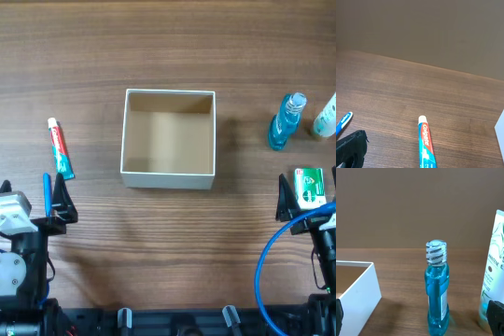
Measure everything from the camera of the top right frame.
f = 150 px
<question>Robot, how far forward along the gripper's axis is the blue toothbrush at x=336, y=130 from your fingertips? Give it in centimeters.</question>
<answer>13.4</answer>
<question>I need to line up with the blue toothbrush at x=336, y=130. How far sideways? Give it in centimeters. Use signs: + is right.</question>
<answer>-18.6</answer>
